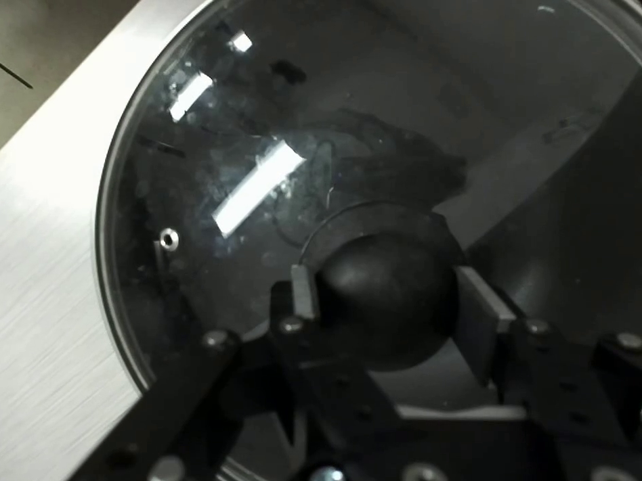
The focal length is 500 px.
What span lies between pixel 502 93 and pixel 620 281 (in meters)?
0.092

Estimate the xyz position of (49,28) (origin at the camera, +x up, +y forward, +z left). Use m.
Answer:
(0.505, 1.149, 0.646)

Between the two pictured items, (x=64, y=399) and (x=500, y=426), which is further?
(x=64, y=399)

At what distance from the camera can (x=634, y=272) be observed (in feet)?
0.695

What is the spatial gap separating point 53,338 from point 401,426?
0.332 m

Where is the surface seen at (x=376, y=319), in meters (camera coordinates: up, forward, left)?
(-0.025, 0.157, -0.017)

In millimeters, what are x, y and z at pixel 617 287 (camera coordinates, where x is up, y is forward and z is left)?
(-19, 213, -122)

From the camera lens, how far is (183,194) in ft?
0.728

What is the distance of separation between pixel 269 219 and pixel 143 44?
0.162m

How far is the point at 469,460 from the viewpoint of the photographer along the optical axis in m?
0.088

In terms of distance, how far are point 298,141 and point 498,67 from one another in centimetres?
8.7

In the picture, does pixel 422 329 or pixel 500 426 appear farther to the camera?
pixel 422 329

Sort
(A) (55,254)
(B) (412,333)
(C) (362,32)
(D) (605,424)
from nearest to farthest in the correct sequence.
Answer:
(D) (605,424) → (B) (412,333) → (C) (362,32) → (A) (55,254)

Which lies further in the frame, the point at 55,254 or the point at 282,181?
the point at 55,254

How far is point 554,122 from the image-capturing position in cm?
21.1

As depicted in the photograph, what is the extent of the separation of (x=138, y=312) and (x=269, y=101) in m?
0.112

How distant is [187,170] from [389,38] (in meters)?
0.103

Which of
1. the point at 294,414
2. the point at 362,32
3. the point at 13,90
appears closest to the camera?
the point at 294,414

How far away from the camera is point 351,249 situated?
167 millimetres

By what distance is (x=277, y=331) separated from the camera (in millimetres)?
124

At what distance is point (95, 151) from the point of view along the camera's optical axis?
1.035 ft

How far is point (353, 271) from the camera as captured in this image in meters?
0.162

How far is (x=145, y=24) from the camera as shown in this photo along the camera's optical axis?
298mm
